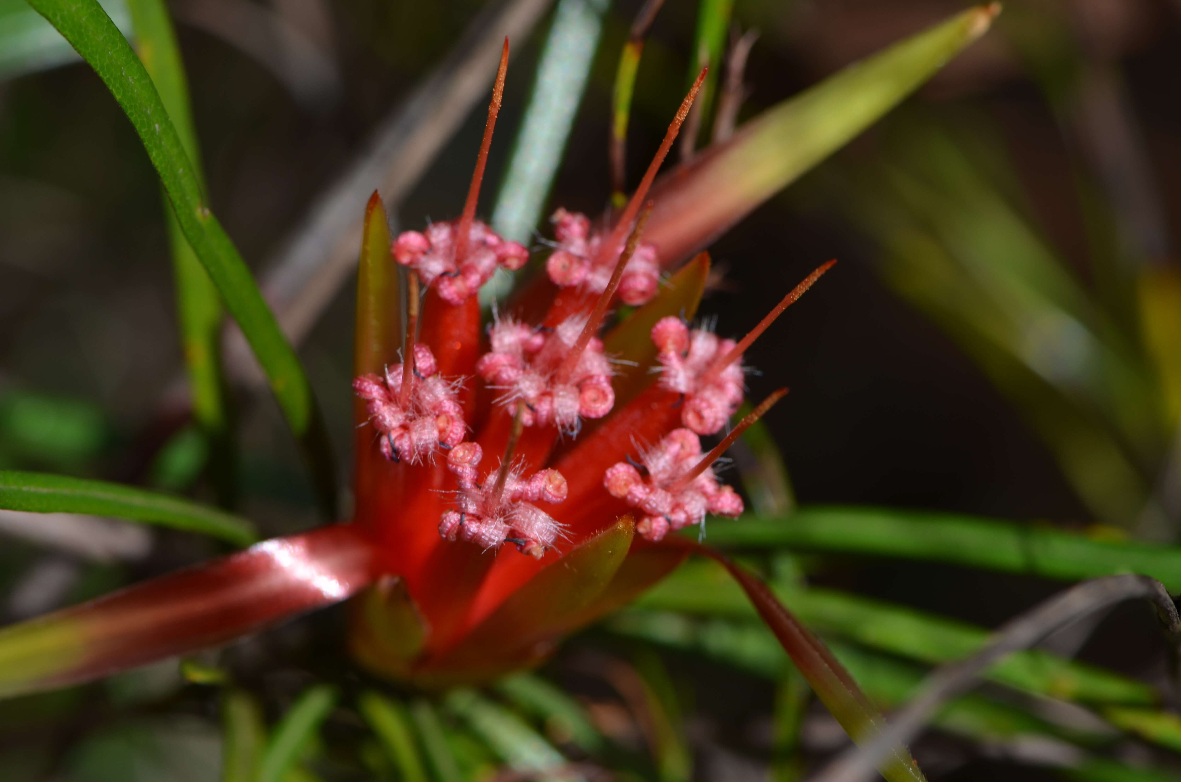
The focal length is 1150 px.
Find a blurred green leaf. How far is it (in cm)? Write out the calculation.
Location: (894, 635)
Edge pixels: (657, 585), (1156, 698)
Size in pixels = sqrt((1156 - 657)**2 + (698 - 585)**2) = 512 px
True size ~ 5.1 cm
Depth = focal length * true size / size in pixels = 1150 * 5.1 / 512 = 11.5 cm
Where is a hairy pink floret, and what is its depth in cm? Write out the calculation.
Location: (542, 375)
Edge pixels: (490, 344), (613, 404)
Size in pixels = sqrt((613 - 490)**2 + (404 - 344)**2) = 137 px
True size ~ 1.0 cm
Depth = focal length * true size / size in pixels = 1150 * 1.0 / 137 = 8.4 cm
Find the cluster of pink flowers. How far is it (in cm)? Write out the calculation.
Location: (555, 393)
Edge pixels: (417, 344), (739, 500)
Size in pixels = sqrt((739 - 417)**2 + (500 - 344)**2) = 358 px
True size ~ 2.7 cm
Depth = focal length * true size / size in pixels = 1150 * 2.7 / 358 = 8.7 cm
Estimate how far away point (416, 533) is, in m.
0.092
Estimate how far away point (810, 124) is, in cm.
10.3
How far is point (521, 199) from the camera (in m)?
0.117
